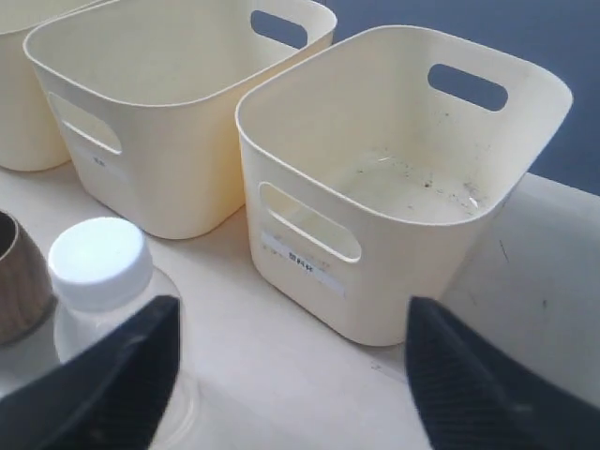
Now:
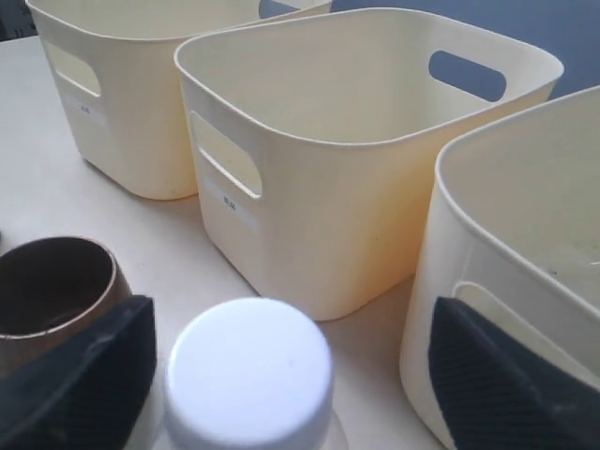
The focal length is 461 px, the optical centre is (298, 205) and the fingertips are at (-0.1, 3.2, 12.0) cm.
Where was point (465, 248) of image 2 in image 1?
[256, 162]
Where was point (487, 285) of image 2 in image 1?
[271, 181]
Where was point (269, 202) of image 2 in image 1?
[129, 156]
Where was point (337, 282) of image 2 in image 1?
[194, 206]
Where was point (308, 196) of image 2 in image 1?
[156, 146]
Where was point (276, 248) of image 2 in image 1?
[142, 190]
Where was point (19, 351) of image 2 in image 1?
out of view
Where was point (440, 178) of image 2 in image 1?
[238, 122]
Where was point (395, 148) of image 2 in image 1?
[209, 103]
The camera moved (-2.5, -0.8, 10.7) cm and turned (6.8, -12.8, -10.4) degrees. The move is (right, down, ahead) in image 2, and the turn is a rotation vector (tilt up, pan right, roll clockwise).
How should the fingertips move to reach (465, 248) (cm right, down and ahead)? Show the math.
Match in image 1: (256, 162)
Lens distortion: small
With the camera's turn undone = (256, 162) rotated by (-6.8, 12.8, 10.4) degrees = (362, 219)
Shift in x = 362 - 465 = -103 px
Pixels from centre = 362 - 298 = 64 px
Depth = (focal length * move right - pixels from centre * move ahead) / shift = (461 * (-2.5) - 64 * 10.7) / (-103) = (-1152.5 - 684.8) / (-103) = -1837.3 / (-103) = 17.8 cm
Right of the camera = (x - centre x) * depth / focal length = (465 - 298) * 17.8 / 461 = 6.4 cm
Down from the camera = (y - centre y) * depth / focal length = (248 - 205) * 17.8 / 461 = 1.7 cm
Offset = (right, down, depth) - fingertips = (6.4, 1.7, 17.8) - (-0.1, 3.2, 12.0) = (6.5, -1.5, 5.8) cm
Between the fingers? no
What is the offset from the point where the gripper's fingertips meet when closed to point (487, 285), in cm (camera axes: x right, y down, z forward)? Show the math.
Match in image 1: (271, 181)
Lens distortion: small
With the camera's turn undone = (271, 181) rotated by (-6.8, 12.8, 10.4) degrees = (374, 241)
Shift in x = 374 - 487 = -113 px
Pixels from centre = 374 - 298 = 76 px
Depth = (focal length * move right - pixels from centre * move ahead) / shift = (461 * (-2.5) - 76 * 10.7) / (-113) = (-1152.5 - 813.2) / (-113) = -1965.7 / (-113) = 17.4 cm
Right of the camera = (x - centre x) * depth / focal length = (487 - 298) * 17.4 / 461 = 7.1 cm
Down from the camera = (y - centre y) * depth / focal length = (285 - 205) * 17.4 / 461 = 3.0 cm
Offset = (right, down, depth) - fingertips = (7.1, 3.0, 17.4) - (-0.1, 3.2, 12.0) = (7.2, -0.2, 5.4) cm
Between the fingers? no
